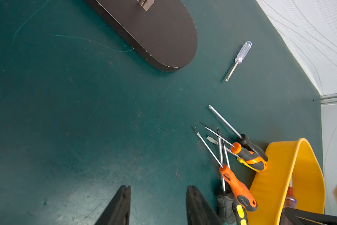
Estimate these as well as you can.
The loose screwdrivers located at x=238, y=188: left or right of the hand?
Right
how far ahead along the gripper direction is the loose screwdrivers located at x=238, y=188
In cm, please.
Roughly 9.5 centimetres
